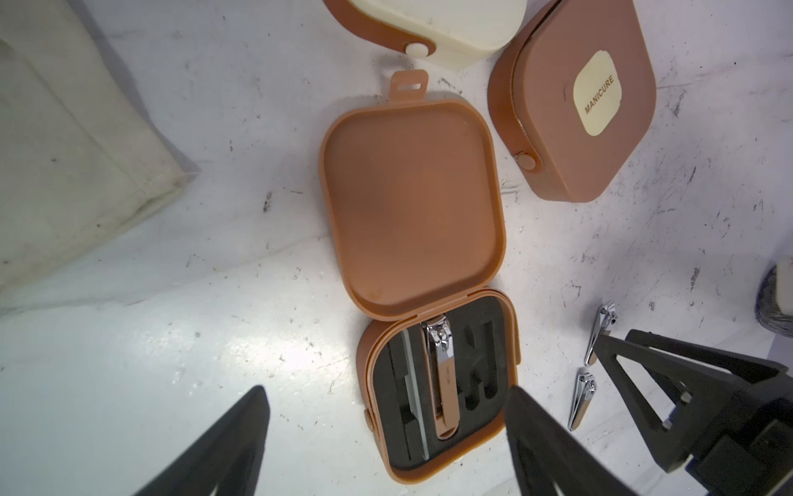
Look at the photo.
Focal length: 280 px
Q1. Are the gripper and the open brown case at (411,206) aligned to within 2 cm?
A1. no

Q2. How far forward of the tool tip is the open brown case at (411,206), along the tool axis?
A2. Estimated 92 mm.

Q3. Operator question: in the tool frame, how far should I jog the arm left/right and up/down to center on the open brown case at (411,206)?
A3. You'd move 12 mm right and 34 mm up.

